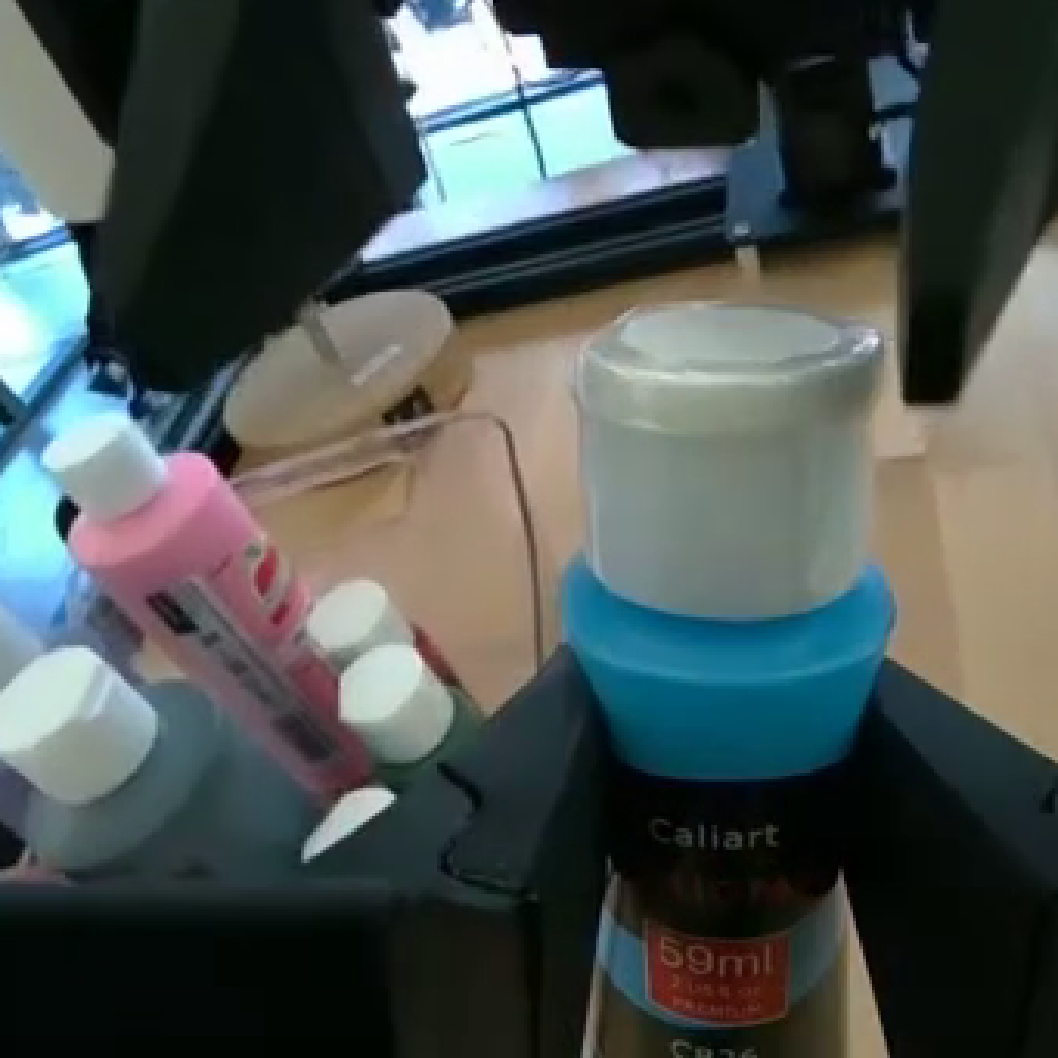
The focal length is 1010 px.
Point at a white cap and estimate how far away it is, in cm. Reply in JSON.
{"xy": [69, 730], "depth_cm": 20.8}
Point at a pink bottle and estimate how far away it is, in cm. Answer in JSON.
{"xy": [172, 550], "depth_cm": 29.9}
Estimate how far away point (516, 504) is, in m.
0.479
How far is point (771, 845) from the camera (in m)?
0.090
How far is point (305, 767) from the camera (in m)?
0.359
